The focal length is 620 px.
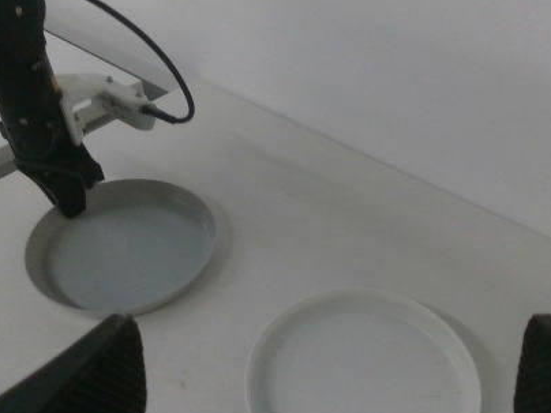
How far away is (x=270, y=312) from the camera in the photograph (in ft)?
1.90

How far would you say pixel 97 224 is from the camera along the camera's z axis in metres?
0.67

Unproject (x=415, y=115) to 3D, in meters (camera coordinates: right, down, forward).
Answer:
(0.154, -0.101, 0.674)

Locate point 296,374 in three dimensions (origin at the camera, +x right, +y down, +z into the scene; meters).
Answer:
(0.018, 0.143, 0.529)

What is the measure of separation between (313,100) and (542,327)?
686 mm

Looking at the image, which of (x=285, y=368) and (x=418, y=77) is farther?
(x=418, y=77)

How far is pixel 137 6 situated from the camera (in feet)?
3.09

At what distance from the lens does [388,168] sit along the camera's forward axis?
732 millimetres

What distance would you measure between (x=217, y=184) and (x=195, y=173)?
3.5 centimetres

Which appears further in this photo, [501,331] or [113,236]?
[113,236]

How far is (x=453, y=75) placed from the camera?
611 mm

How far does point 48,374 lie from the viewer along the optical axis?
93mm

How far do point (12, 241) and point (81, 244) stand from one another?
0.07 metres

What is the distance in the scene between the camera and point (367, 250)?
24.94 inches

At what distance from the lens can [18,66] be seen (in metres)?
0.52

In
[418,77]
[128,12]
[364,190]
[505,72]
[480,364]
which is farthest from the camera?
[128,12]

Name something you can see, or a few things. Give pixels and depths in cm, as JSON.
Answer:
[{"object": "grey bowl", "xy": [123, 243], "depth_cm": 65.1}, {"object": "white bowl", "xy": [363, 368], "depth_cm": 52.9}]

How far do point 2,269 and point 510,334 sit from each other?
0.49m
